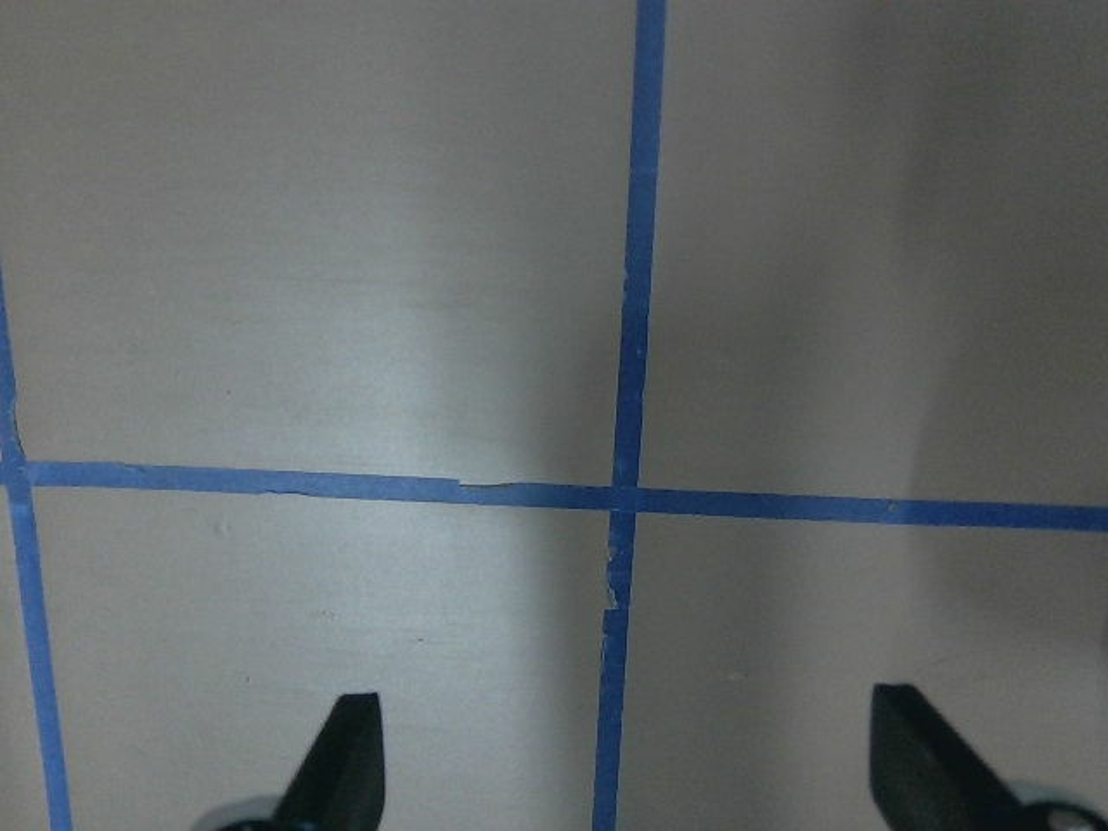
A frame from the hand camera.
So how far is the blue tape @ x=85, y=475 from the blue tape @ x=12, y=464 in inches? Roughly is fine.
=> 1 in
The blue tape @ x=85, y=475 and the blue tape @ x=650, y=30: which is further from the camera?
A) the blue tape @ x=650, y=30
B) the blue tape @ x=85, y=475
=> B)
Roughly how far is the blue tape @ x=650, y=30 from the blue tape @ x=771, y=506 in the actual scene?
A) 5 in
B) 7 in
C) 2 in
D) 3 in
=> B)
